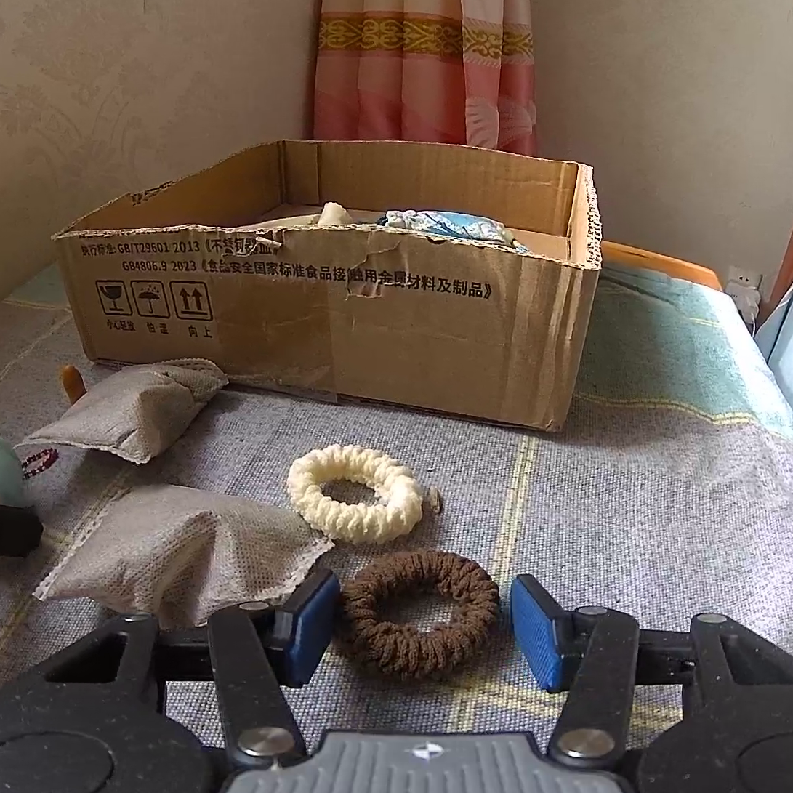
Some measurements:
Compared to the brown scrunchie near (403, 651), does the cardboard box near (173, 270) lie to the left or the right in this wrist-camera image?
(A) left (B) right
Answer: (A)
Considering only the image's vertical axis, to reach the cream scrunchie near (391, 520), which way does the cardboard box near (173, 270) need to move?
(A) up (B) down
Answer: (B)
Using the cream scrunchie near (391, 520) as the anchor, say whether the cardboard box near (173, 270) is right or left of it in the image.
(A) right (B) left
Answer: (B)
Taking the brown scrunchie near (403, 651) as the reference, is the cardboard box near (173, 270) farther or closer from the camera's point of view?
(A) farther (B) closer
Answer: (A)
Is the cream scrunchie near (391, 520) narrower than 2.7 cm or not?
(A) Yes (B) No
Answer: (B)
